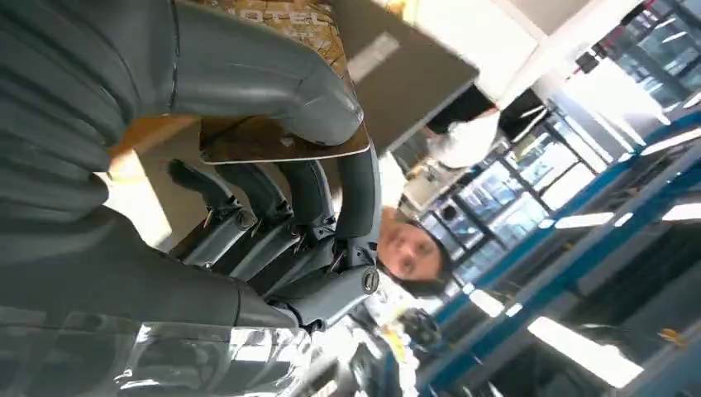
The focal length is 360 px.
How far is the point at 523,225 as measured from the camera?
4.75 metres

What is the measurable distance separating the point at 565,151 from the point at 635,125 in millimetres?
903

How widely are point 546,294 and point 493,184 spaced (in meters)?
1.80

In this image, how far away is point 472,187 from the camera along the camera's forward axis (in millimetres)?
4849

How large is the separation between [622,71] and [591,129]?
87.8 centimetres

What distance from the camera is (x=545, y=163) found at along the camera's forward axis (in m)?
4.74

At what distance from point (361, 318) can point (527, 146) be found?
377.7cm

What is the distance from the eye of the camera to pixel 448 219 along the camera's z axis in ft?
15.99

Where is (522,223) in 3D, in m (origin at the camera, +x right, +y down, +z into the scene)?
(2.280, 0.297, 4.755)

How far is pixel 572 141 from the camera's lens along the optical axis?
4700mm

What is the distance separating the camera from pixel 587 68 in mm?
4653

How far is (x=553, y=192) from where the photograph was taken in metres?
4.70

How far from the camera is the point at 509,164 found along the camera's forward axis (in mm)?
4792

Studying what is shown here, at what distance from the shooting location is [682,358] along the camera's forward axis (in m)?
1.66

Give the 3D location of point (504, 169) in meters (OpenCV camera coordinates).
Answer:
(2.069, -0.424, 4.806)

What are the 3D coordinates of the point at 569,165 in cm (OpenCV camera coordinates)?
(288.3, -47.1, 469.7)

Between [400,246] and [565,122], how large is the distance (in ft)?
15.77

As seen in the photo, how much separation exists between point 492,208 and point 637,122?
2.13 m
